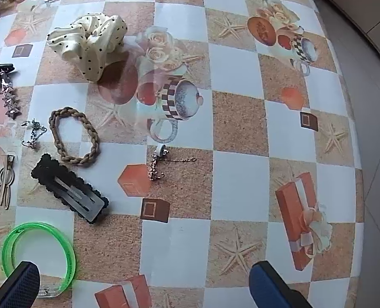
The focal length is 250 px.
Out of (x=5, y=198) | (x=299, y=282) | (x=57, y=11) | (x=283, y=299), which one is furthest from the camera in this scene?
(x=57, y=11)

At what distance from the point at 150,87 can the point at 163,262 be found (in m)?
0.17

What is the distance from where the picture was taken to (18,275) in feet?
0.24

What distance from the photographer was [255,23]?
30.3 centimetres

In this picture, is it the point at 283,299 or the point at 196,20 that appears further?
the point at 196,20

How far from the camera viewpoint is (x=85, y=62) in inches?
8.18

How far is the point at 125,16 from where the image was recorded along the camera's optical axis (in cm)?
27.0

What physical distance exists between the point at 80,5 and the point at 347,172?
0.40 meters

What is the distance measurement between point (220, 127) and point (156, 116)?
0.07 metres

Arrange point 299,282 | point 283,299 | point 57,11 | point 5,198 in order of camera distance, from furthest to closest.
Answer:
point 57,11, point 299,282, point 5,198, point 283,299

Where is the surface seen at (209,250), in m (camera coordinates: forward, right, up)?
(0.224, 0.021, -0.091)

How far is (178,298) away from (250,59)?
277 mm

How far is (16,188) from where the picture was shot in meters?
0.20

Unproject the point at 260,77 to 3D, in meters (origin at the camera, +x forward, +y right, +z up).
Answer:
(0.280, 0.086, 0.092)

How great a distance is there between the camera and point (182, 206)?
22.9cm

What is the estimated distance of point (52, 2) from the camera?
0.26 m

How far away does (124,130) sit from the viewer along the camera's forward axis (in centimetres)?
23.5

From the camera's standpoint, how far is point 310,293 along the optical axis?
229 mm

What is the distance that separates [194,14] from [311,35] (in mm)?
178

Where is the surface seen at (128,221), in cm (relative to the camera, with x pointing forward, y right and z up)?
(21.6, -5.6, -6.2)

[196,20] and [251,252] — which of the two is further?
[196,20]

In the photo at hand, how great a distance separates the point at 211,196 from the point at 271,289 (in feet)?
0.50

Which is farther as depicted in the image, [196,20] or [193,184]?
[196,20]
